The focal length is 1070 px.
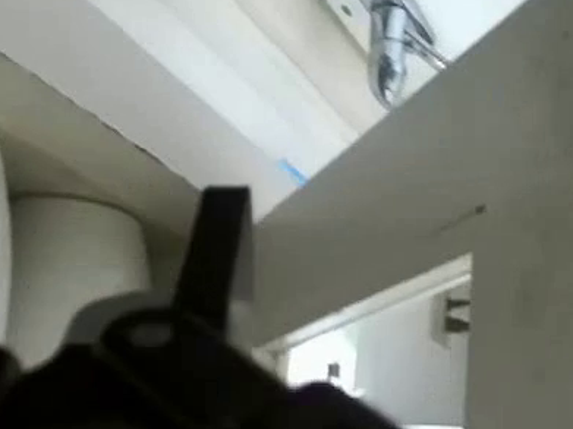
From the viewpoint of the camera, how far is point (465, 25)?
1.218 meters

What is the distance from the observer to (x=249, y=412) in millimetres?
98

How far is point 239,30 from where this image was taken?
104.5cm

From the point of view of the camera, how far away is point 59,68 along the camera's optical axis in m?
0.383

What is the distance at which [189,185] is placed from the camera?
18.54 inches

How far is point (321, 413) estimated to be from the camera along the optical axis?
9.7 cm

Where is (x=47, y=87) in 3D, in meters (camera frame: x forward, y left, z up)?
(0.383, 0.084, 0.045)

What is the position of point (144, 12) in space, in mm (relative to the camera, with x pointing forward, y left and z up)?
(913, 121, 173)

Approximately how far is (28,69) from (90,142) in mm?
68

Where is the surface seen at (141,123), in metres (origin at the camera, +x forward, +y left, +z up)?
(0.434, 0.058, 0.037)

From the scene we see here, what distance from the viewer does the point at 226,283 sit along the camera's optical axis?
0.425 ft

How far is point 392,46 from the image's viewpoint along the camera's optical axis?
47.20 inches

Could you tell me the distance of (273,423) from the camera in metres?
0.096
